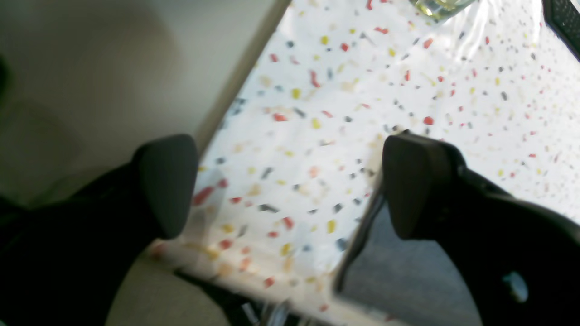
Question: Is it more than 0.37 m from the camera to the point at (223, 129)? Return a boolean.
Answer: false

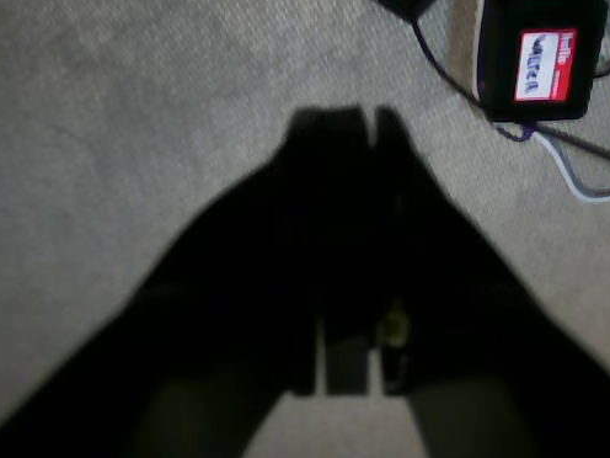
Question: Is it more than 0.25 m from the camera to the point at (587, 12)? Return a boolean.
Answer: true

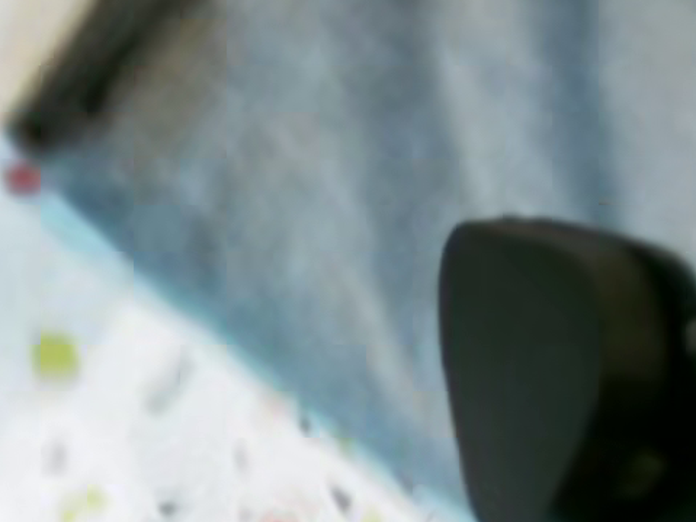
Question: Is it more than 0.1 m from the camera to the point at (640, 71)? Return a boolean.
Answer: true

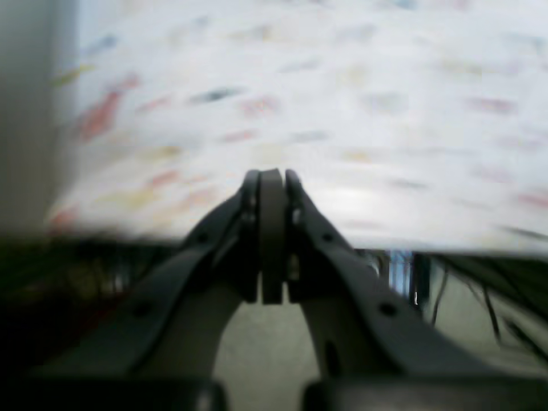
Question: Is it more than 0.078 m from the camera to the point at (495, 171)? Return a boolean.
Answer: true

